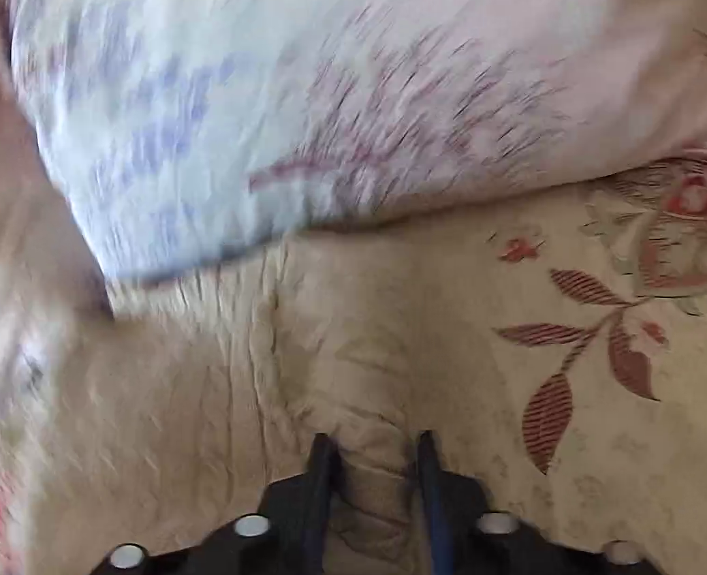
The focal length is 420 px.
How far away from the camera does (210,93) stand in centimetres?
16.0

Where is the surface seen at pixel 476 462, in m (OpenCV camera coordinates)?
(0.045, 0.063, 0.138)

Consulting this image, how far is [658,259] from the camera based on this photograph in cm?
15.2

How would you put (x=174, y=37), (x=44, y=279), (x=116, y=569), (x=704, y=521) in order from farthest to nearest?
1. (x=44, y=279)
2. (x=174, y=37)
3. (x=704, y=521)
4. (x=116, y=569)

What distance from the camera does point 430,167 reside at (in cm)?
17.1

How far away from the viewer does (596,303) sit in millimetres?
153

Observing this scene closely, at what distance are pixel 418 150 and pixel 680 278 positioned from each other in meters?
0.13

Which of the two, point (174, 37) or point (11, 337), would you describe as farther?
point (11, 337)

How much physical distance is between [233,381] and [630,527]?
0.515 feet

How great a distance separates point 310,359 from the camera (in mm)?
151

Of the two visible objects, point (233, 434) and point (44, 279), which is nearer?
point (233, 434)

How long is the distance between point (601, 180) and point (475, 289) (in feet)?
0.31

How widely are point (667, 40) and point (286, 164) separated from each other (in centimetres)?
18.8

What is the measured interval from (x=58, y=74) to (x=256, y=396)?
0.20 m

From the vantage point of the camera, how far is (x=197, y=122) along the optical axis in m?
0.17

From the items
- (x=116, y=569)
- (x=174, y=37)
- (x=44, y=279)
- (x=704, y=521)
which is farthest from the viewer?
(x=44, y=279)

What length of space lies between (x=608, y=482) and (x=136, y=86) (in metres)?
0.25

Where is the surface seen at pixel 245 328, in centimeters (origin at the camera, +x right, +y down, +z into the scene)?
(-4.6, 1.6, 17.3)

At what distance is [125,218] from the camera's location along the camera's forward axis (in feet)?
0.66

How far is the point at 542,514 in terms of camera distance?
117mm

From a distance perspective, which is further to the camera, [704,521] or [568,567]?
[704,521]

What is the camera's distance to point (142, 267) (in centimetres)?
21.9

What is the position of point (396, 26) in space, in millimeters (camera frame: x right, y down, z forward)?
(15, -101, 138)
